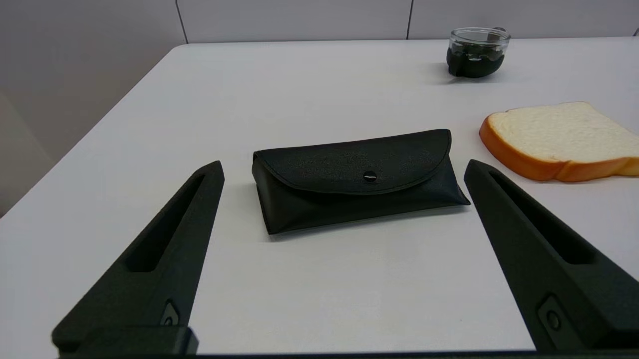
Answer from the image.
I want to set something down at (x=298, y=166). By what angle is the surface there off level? approximately 12 deg
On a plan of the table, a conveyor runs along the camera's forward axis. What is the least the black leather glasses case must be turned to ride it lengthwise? approximately 82 deg
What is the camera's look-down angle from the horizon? approximately 41 deg
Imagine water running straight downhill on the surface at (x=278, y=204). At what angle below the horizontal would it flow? approximately 45 deg
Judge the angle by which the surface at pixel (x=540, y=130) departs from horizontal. approximately 1 deg
